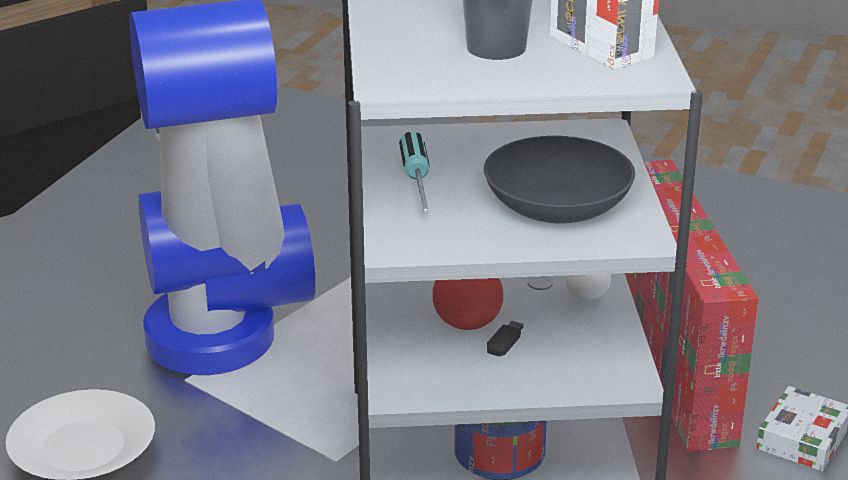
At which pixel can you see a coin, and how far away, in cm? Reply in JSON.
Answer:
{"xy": [540, 282], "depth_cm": 149.4}

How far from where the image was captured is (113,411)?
1.572 meters

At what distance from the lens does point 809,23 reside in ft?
14.139

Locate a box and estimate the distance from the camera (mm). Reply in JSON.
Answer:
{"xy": [804, 428], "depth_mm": 1519}

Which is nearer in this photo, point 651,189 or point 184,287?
point 651,189

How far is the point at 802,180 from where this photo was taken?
11.790ft

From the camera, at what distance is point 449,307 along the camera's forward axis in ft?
4.589

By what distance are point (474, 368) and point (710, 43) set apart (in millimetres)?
3051

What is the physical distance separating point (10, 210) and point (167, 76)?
1164 millimetres

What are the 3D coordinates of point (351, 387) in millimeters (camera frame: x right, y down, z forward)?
(-75, 152, 1622)

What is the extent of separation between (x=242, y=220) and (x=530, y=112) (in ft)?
1.465

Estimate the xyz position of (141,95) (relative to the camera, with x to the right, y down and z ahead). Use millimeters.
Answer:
(-253, -129, 1403)

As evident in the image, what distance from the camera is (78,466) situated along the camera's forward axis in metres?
1.508

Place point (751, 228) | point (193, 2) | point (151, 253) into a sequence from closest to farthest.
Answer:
point (151, 253), point (751, 228), point (193, 2)

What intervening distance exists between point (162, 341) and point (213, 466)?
0.180 metres

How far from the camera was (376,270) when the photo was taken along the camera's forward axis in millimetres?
1247

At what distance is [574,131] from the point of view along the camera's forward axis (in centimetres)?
145.2

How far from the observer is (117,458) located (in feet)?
4.960

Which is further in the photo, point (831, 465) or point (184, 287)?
point (184, 287)
